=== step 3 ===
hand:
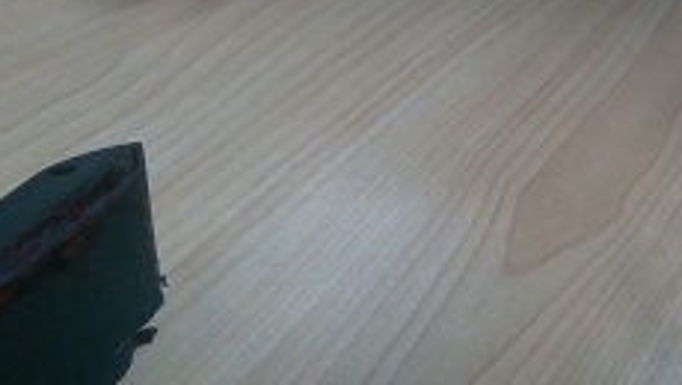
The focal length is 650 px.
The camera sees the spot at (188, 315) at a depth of 14 cm.
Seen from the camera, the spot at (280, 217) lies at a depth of 16 cm.
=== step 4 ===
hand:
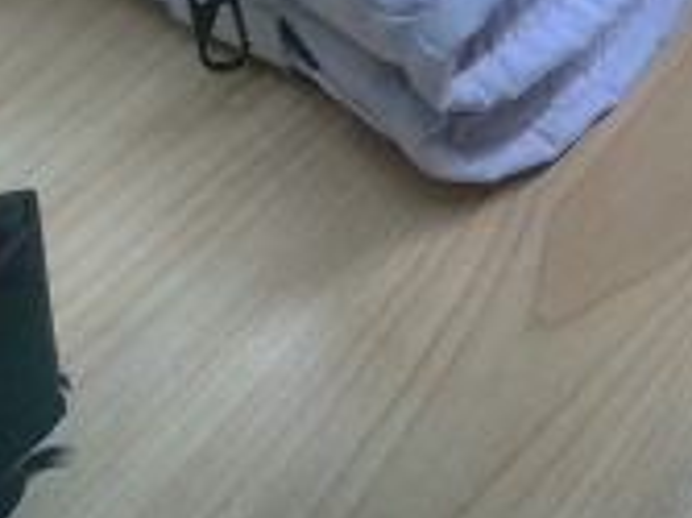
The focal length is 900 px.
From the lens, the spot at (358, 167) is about 16 cm away.
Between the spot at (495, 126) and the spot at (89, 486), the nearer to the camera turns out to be the spot at (89, 486).
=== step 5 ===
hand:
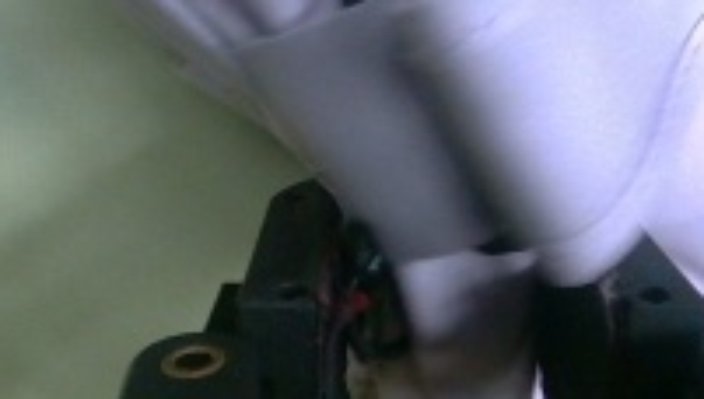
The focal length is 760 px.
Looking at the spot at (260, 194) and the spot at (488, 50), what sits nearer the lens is the spot at (488, 50).
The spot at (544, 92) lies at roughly 7 cm from the camera.
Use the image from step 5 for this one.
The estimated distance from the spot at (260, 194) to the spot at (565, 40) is 8 cm.
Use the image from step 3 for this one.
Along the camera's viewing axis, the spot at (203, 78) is 19 cm out.
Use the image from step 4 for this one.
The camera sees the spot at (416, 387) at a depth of 14 cm.
